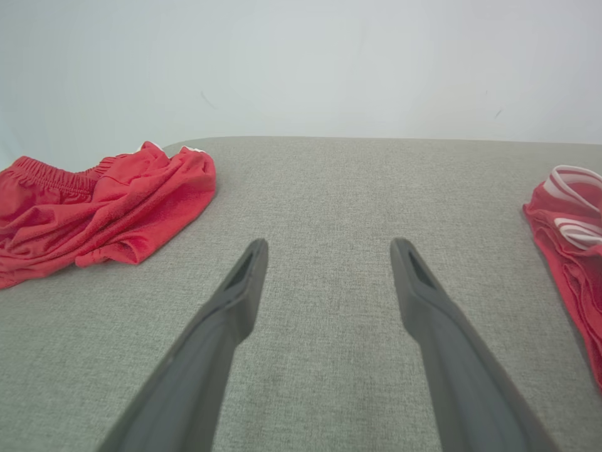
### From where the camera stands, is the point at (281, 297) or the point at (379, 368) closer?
The point at (379, 368).

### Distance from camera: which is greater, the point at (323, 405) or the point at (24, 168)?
The point at (24, 168).

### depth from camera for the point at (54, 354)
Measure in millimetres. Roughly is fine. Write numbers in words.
Two hundred two millimetres.

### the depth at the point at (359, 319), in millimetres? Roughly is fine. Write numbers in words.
One hundred ninety-five millimetres.

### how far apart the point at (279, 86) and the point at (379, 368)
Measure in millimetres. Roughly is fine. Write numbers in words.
Five hundred sixty-nine millimetres.

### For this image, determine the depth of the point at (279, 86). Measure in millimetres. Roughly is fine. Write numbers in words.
Six hundred eight millimetres.

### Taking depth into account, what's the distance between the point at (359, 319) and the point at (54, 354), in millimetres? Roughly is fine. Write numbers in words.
Two hundred one millimetres.

